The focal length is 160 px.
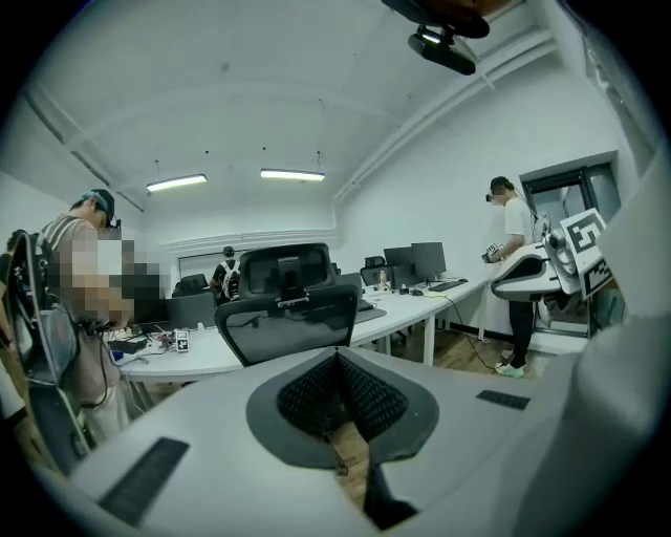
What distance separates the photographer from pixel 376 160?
2505 millimetres

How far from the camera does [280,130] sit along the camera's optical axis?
212.7cm

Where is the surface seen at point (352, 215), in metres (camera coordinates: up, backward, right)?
(1.383, -3.952, 0.461)

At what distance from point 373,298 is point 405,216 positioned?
6.092 feet

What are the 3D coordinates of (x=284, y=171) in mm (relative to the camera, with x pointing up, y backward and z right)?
(1743, -2500, -895)

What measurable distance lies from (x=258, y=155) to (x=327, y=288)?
11.342 ft

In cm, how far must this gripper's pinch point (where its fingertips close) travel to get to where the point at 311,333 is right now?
49.0

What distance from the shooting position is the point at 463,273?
1.742 metres

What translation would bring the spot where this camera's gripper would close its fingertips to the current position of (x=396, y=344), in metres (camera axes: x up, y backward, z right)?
(-0.940, -1.781, 0.804)

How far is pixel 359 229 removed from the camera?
3.788 m

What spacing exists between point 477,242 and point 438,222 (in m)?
0.622

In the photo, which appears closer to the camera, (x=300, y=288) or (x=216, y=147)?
(x=300, y=288)

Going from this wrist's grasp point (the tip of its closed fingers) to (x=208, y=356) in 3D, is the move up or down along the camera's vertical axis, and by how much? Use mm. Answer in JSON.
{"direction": "down", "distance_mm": 343}

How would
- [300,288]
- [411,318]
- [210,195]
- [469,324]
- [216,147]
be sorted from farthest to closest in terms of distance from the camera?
1. [210,195]
2. [216,147]
3. [469,324]
4. [411,318]
5. [300,288]

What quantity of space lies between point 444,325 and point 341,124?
3654 mm

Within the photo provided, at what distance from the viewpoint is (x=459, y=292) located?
1124 millimetres

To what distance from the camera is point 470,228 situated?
63.00 inches

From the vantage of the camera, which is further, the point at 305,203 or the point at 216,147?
the point at 305,203

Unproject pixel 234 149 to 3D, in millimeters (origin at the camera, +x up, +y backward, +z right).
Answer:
(2244, -2254, -1882)

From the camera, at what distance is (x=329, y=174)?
3.591 m

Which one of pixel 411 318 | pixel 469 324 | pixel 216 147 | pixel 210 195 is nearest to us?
pixel 411 318

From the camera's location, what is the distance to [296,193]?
386.2 centimetres

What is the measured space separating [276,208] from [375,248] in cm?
263.2

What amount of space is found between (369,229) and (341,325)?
314.5 cm

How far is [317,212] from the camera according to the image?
164.08 inches

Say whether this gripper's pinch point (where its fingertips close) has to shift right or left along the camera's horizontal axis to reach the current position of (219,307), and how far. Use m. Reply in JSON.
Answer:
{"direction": "left", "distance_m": 0.366}

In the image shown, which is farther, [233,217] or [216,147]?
[233,217]
